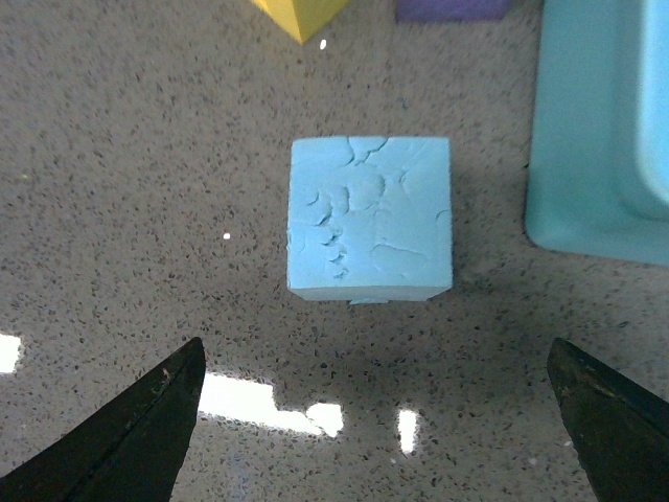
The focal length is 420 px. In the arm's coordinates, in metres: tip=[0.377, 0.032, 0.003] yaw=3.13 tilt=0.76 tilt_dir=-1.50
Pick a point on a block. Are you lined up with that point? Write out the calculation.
Block: at (371, 217)
Where the gripper would land if lowered vertically: (366, 351)
Offset right in the image ~ 0.001 m
Offset up in the image ~ 0.047 m
Image right, in the arm's axes = (cos(yaw), sin(yaw)) = (cos(3.13), sin(3.13)) = (-1.000, 0.012)
Image up, in the arm's axes = (-sin(yaw), cos(yaw)) = (-0.012, -1.000)
Move = offset right * image right + offset up * image up = 0.001 * (-1.000, 0.012) + 0.047 * (-0.012, -1.000) = (-0.002, -0.047) m
New position = tip + move = (0.377, 0.032) + (-0.002, -0.047) = (0.375, -0.015) m
Length of the move = sqrt((-0.002)**2 + (-0.047)**2) = 0.047 m
Lined up (within 0.02 m)? 0.047 >= 0.02, so no
